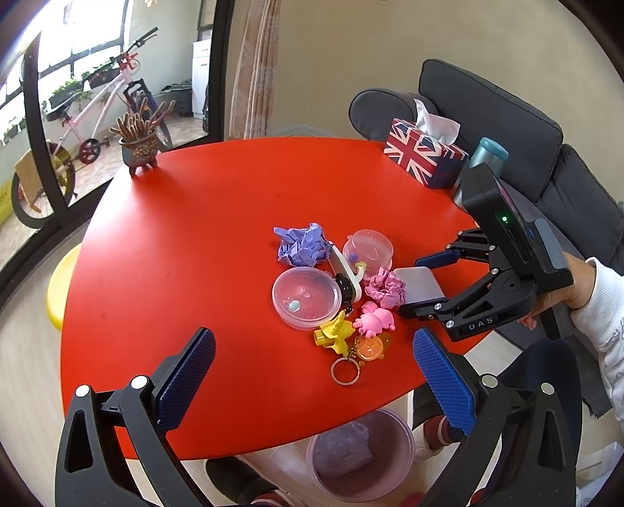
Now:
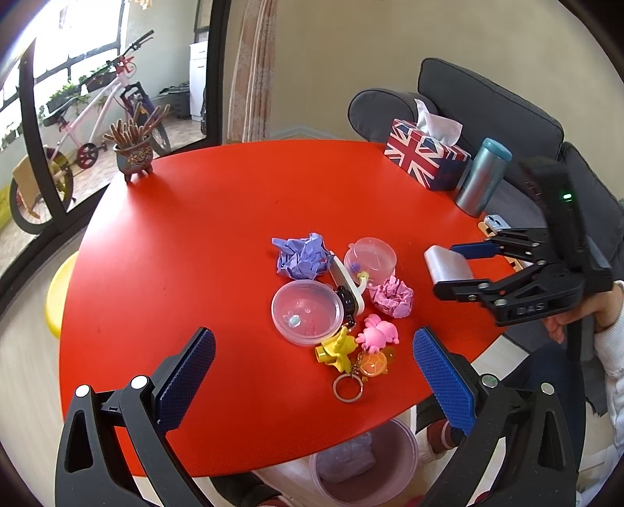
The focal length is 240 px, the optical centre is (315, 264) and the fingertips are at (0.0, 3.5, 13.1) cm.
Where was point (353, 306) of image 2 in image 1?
[351, 293]
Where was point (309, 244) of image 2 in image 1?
[309, 233]
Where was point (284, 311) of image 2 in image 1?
[284, 296]
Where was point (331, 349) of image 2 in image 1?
[329, 332]
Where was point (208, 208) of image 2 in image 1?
[212, 201]
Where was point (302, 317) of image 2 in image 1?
[302, 302]
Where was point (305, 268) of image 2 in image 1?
[305, 255]
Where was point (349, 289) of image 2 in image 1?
[347, 277]
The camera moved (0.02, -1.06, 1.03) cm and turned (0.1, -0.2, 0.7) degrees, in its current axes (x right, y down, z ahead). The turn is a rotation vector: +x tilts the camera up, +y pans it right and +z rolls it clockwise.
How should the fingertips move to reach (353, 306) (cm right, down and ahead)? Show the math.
Match in image 1: (351, 293)
Lens distortion: small
Without the rotation = (351, 293) rotated by (-0.1, 0.2, -0.7) degrees = (352, 293)
Disparity in y = 293 - 306 = -13 px
Pixels from centre = 293 - 264 = 29 px
Depth = (focal length × move down - pixels from centre × move ahead) / disparity = (240 × (-1.06) - 29 × 1.03) / (-13) = (-254.4 - 29.87) / (-13) = -284.27 / (-13) = 21.9 cm
Right of the camera ≈ 3.6 cm
Down from the camera ≈ 3.9 cm
Offset = (right, down, depth) - fingertips = (3.6, 3.9, 21.9) - (0.0, 3.5, 13.1) = (3.6, 0.4, 8.8) cm
If I closed now, would that point be between the fingertips? no
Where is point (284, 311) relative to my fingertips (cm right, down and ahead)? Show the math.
Match in image 1: (284, 296)
Lens distortion: small
Without the rotation = (284, 296) rotated by (-0.1, 0.2, -0.7) degrees = (285, 297)
Disparity in y = 297 - 311 = -14 px
Pixels from centre = 297 - 264 = 33 px
Depth = (focal length × move down - pixels from centre × move ahead) / disparity = (240 × (-1.06) - 33 × 1.03) / (-14) = (-254.4 - 33.99) / (-14) = -288.39 / (-14) = 20.6 cm
Right of the camera = (x - centre x) × depth / focal length = (284 - 315) × 20.6 / 240 = -2.7 cm
Down from the camera = (y - centre y) × depth / focal length = (311 - 264) × 20.6 / 240 = 4.0 cm
Offset = (right, down, depth) - fingertips = (-2.7, 4.0, 20.6) - (0.0, 3.5, 13.1) = (-2.7, 0.5, 7.5) cm
If I closed now, would that point be between the fingertips? no
